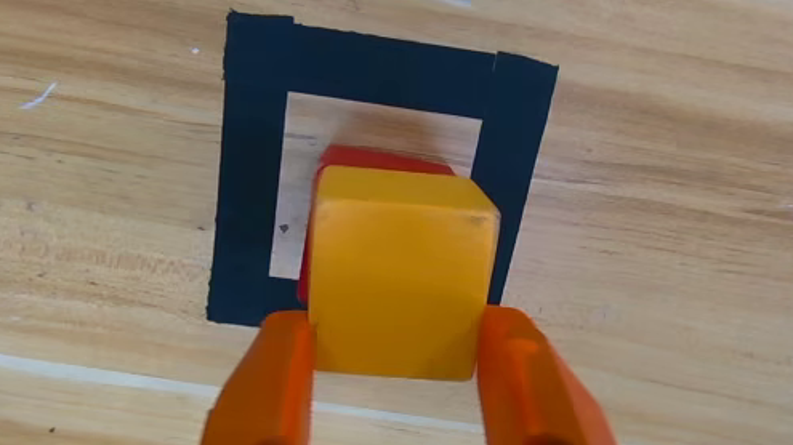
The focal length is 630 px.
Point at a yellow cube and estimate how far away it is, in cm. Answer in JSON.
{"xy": [402, 240], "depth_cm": 13.8}
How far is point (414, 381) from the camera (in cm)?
23.3
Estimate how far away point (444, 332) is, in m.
0.145
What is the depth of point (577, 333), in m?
0.225
